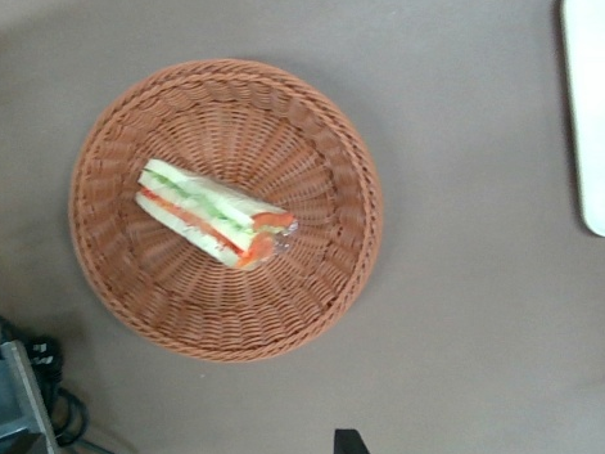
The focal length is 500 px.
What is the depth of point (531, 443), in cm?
59.8
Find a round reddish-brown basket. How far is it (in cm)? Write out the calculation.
Position in the image: (105, 260)
Opposite edges: (86, 140), (367, 280)
Apparent size = sqrt((367 - 86)^2 + (280 - 140)^2) = 314 px
Physical size: about 29.2 cm
Depth = focal length * physical size / apparent size = 500 * 29.2 / 314 = 46.5 cm
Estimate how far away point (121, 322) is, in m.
0.502
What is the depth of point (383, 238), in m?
0.527
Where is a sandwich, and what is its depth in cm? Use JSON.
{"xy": [213, 215], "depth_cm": 41.6}
